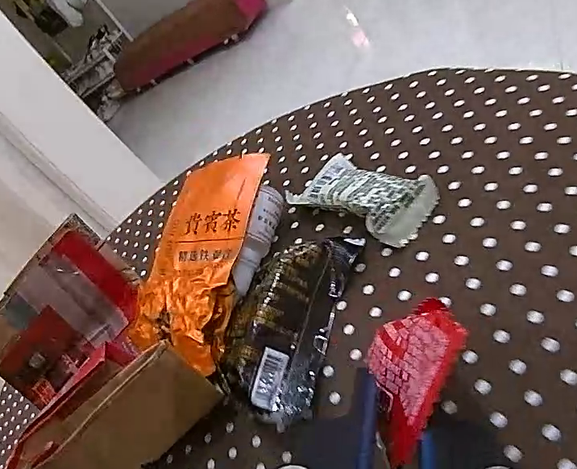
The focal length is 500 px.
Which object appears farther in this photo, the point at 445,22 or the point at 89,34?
the point at 89,34

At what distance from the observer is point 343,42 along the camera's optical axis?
2.04 m

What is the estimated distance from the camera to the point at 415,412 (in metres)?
0.09

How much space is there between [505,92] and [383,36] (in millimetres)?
1856

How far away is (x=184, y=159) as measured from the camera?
87.55 inches

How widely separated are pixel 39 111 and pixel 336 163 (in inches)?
64.87

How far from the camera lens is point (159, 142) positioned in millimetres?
2596

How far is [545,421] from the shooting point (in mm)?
105

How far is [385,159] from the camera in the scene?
0.20m

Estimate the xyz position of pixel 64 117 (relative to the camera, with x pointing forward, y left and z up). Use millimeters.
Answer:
(1619, 812, 413)

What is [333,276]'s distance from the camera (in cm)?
17.0

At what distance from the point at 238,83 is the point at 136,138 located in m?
0.85

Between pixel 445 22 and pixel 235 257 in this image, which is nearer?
pixel 235 257

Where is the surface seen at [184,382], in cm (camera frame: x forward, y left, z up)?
(16.0, 3.6, -4.8)

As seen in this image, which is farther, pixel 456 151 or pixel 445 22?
pixel 445 22

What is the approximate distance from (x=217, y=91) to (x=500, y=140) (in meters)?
2.54

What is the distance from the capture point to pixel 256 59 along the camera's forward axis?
251.7 cm
